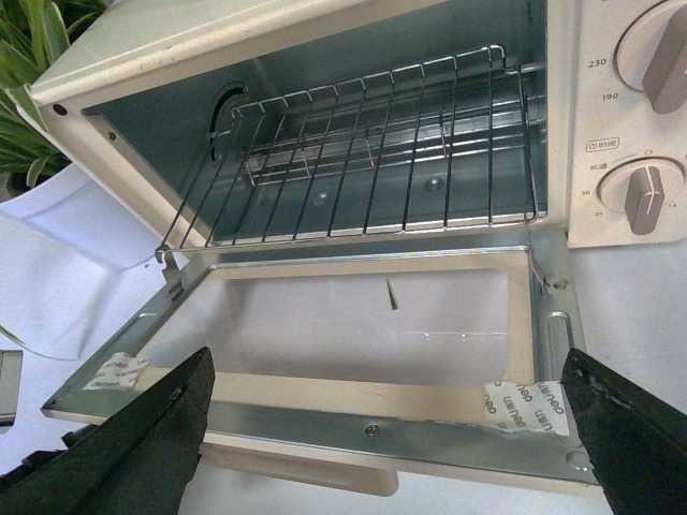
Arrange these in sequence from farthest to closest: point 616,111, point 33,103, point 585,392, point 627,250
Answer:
point 627,250, point 33,103, point 616,111, point 585,392

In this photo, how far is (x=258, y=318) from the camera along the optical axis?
34.8 centimetres

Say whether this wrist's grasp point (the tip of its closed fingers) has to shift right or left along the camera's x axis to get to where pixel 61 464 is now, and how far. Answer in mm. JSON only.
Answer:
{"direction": "left", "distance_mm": 50}

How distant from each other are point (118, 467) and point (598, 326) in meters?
0.264

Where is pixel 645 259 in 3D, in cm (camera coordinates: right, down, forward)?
(19.0, -0.2, 26.6)

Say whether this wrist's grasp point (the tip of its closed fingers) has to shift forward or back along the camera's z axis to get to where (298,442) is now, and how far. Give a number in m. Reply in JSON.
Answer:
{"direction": "forward", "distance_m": 0.082}

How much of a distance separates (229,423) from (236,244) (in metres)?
0.177

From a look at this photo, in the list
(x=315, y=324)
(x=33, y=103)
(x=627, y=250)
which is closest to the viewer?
(x=33, y=103)

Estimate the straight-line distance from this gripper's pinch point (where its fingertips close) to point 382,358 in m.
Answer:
0.195

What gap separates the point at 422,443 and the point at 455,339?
0.399 ft

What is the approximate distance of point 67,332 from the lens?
16.98 inches

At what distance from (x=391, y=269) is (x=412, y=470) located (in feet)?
0.468

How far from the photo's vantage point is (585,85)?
0.172m

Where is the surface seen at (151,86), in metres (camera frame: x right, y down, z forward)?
(-0.098, -0.090, 0.217)

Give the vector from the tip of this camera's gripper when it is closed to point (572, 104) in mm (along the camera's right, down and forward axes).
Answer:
(90, -90, 81)

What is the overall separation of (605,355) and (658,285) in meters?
0.057

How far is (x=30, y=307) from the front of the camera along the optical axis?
480 mm

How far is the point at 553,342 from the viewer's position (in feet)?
0.703

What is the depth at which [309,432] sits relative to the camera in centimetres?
18.6

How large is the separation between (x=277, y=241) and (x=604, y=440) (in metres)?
0.261

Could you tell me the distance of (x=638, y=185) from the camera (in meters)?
0.198

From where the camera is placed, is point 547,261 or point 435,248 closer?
point 547,261

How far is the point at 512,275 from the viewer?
24.8 centimetres

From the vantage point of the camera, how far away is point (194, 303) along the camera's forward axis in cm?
33.3

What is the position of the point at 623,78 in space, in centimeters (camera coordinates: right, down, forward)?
(10.9, -7.2, 16.5)

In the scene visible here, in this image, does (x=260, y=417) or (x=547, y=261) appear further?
(x=547, y=261)

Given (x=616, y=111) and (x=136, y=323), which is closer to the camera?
(x=616, y=111)
